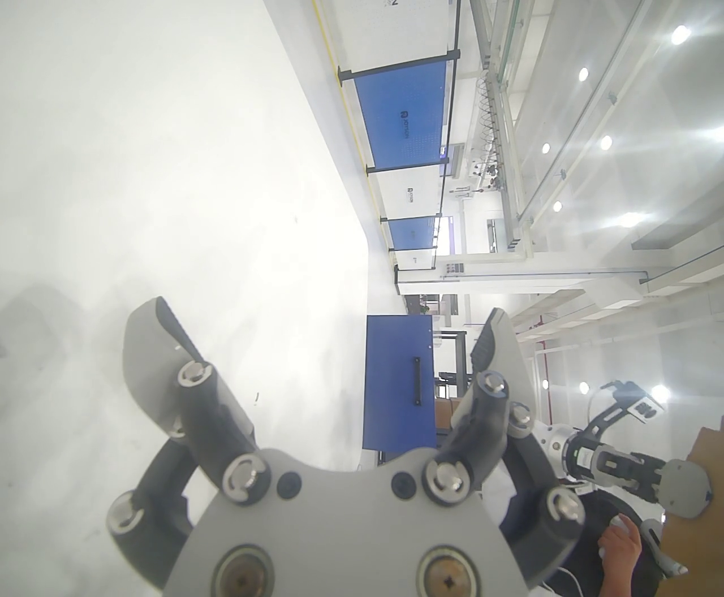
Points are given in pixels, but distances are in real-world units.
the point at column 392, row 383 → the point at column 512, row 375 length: 74.1 centimeters
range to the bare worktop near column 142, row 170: 14.5 centimeters
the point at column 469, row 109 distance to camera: 514.0 centimeters
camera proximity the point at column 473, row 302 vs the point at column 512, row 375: the point at column 512, row 375
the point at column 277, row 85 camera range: 29.1 centimeters
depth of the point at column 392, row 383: 79.4 centimeters
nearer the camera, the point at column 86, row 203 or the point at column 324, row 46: the point at column 86, row 203
